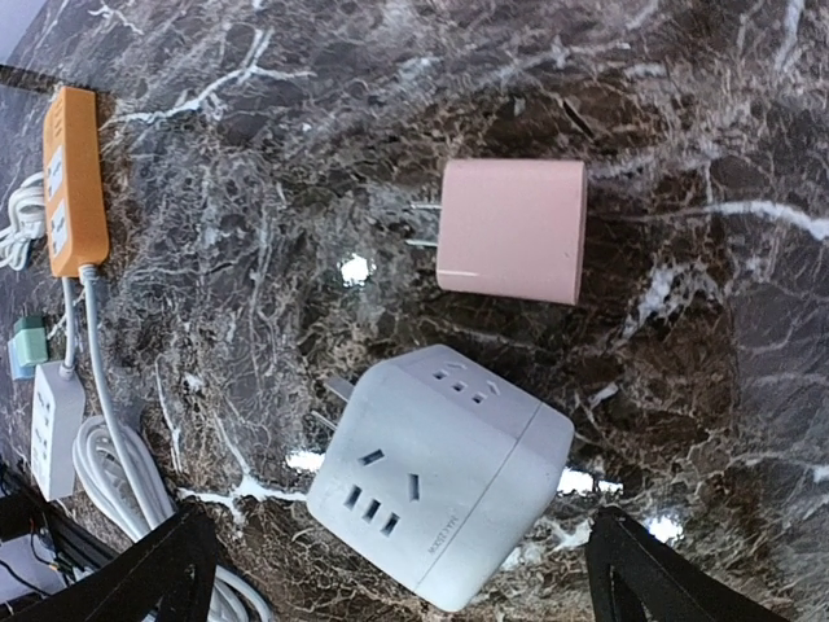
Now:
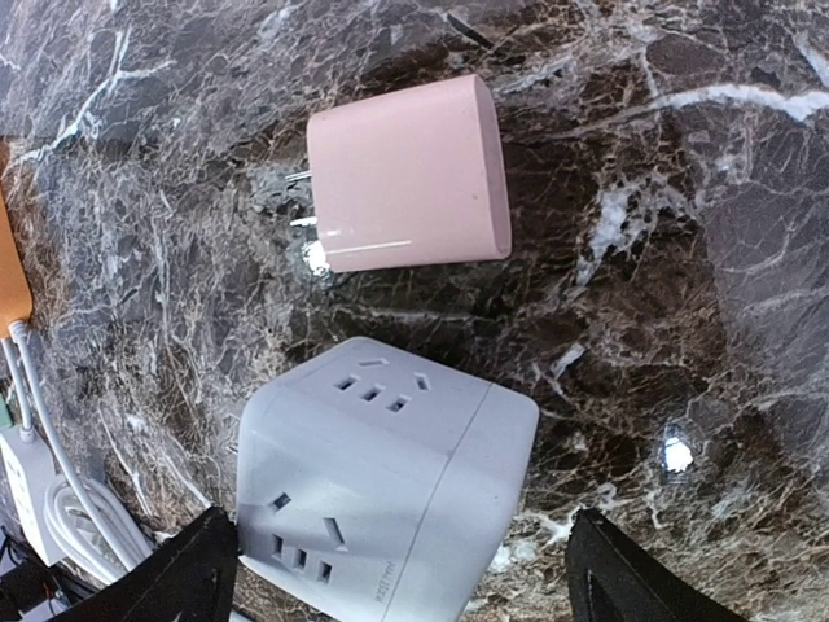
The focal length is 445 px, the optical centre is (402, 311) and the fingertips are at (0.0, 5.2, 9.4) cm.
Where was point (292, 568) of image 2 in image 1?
[359, 518]
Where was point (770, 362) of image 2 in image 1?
[761, 426]
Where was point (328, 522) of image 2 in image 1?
[411, 478]
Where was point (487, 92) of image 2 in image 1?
[585, 174]
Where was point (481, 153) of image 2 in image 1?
[578, 223]
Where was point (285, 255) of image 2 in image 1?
[388, 266]
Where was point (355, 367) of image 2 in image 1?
[444, 366]
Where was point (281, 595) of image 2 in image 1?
[294, 566]
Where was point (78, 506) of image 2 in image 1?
[109, 448]
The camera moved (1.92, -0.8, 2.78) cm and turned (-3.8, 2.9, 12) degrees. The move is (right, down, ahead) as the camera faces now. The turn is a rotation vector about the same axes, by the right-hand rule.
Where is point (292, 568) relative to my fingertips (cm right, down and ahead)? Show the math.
In image 1: (359, 518)
Lens distortion: too large to triangulate
Depth by eye ≈ 8.8 cm
Right of the camera ≈ -2.5 cm
Down from the camera ≈ 5.8 cm
From the fingertips = (right, down, depth) - fingertips = (-2.5, 5.8, 8.8) - (0.0, 5.2, 9.4) = (-2.5, 0.6, -0.6) cm
Between the fingers? maybe
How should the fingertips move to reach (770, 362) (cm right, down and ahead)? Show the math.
In image 1: (761, 426)
Lens distortion: large, but it has little effect on this depth
Without the rotation = (761, 426) rotated by (3.8, -2.9, -12) degrees = (734, 321)
Parallax in y = 321 - 362 = -41 px
Pixels from centre = 321 - 311 = 10 px
Depth = (focal length · move down - pixels from centre · move ahead) / parallax = (445 · (-0.8) - 10 · 2.78) / (-41) = (-356 - 27.8) / (-41) = -383.8 / (-41) = 9.4 cm
Right of the camera ≈ 10.2 cm
Down from the camera ≈ 1.4 cm
From the fingertips = (right, down, depth) - fingertips = (10.2, 1.4, 9.4) - (0.0, 5.2, 9.4) = (10.2, -3.8, 0.0) cm
Between the fingers? no
